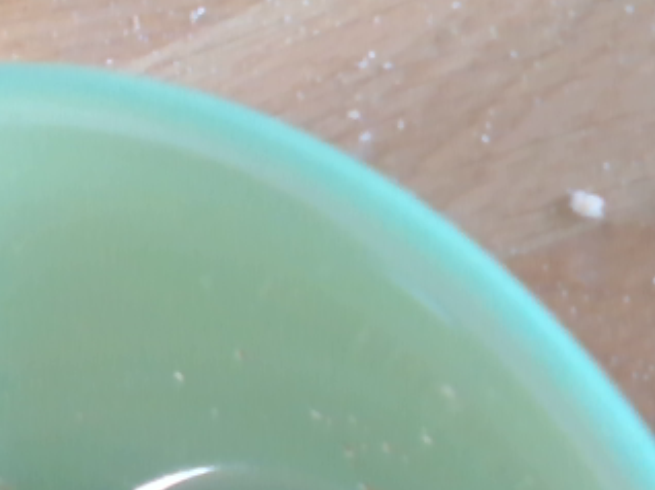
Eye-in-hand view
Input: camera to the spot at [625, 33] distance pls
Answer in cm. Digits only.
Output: 16.8
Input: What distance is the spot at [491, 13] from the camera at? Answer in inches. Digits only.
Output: 6.9
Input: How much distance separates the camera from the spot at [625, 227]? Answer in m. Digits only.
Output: 0.166
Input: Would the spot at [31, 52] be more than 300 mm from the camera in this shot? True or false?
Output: False.
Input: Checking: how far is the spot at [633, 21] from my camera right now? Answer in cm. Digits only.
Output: 16.8
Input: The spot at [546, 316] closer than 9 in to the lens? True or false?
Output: True.
